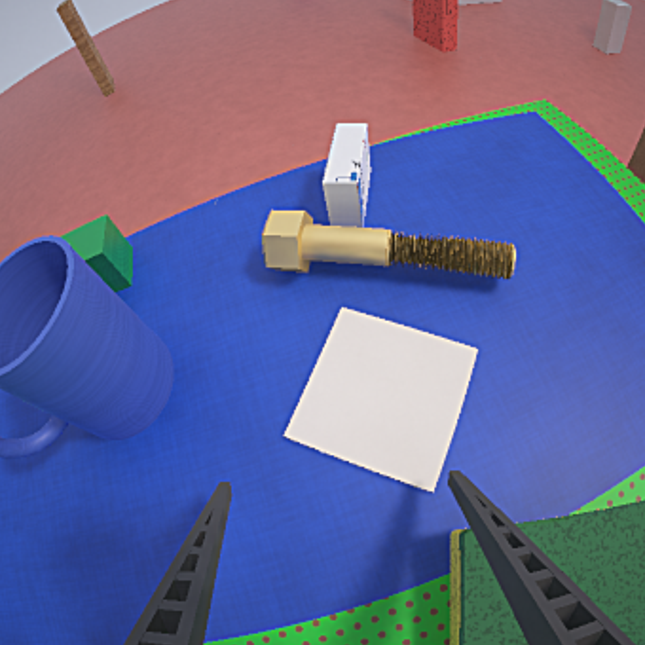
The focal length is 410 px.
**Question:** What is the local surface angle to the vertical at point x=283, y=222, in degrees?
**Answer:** ~90°

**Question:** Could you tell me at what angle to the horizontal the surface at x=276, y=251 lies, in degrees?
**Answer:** ~61°

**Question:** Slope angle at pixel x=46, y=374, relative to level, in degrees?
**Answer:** ~90°

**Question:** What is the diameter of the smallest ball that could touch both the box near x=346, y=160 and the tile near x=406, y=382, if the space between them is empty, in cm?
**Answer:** ~5 centimeters

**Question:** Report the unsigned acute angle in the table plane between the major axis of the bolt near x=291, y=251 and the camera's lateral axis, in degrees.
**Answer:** ~11°

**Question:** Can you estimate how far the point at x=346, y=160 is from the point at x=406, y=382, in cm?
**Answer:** ~12 centimeters

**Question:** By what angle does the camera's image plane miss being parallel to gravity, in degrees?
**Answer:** ~60°

